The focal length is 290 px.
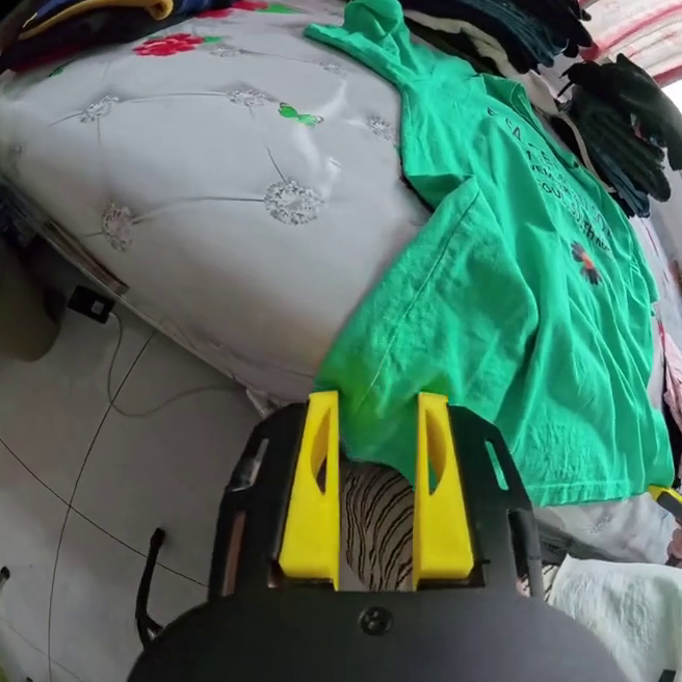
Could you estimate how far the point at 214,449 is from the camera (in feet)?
2.800

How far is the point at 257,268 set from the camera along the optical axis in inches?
6.69

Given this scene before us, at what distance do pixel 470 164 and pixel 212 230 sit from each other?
258 millimetres

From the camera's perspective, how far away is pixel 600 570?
188 millimetres

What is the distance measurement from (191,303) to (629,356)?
1.715ft

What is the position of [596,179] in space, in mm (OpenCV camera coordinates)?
(537, -399, 448)

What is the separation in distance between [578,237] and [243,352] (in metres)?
0.469

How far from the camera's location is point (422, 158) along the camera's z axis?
0.241 meters

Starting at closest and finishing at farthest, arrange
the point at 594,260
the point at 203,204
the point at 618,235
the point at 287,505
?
the point at 287,505
the point at 203,204
the point at 594,260
the point at 618,235

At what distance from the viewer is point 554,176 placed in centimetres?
35.3

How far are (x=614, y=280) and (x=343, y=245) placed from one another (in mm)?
482

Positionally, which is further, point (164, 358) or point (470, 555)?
point (164, 358)

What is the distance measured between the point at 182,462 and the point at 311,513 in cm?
95.0

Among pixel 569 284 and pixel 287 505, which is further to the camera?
pixel 569 284

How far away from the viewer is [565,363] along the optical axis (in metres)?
0.202

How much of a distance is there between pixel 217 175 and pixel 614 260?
0.640m

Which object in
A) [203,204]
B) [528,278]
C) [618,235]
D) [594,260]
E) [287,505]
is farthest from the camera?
[618,235]

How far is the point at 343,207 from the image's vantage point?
19.3 centimetres

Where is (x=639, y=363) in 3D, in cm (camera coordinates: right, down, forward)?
(49.0, 1.0, 32.2)

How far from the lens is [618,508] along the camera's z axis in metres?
0.244

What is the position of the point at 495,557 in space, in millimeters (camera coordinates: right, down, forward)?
(36, 50, 50)

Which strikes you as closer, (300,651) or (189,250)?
(300,651)

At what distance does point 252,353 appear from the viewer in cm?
20.9
